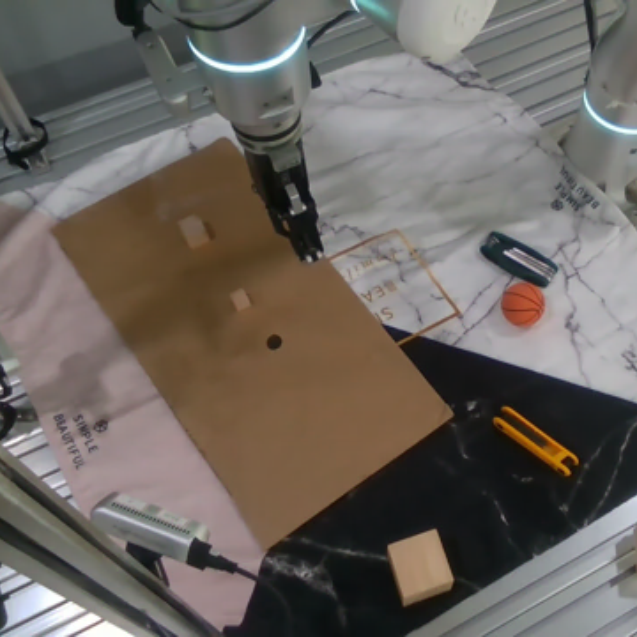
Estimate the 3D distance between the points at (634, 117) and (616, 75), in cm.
6.8
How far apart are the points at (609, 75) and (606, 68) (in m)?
0.010
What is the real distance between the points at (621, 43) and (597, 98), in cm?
9.6
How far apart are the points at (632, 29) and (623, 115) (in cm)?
12.7
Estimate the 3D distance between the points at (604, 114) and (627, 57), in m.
0.099
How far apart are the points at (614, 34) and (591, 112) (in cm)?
12.3
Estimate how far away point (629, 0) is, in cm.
93.5
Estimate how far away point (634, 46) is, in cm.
97.1
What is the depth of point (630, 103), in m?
1.037
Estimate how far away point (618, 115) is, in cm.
106.2
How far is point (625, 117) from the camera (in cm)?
106.0
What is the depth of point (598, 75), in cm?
104.5
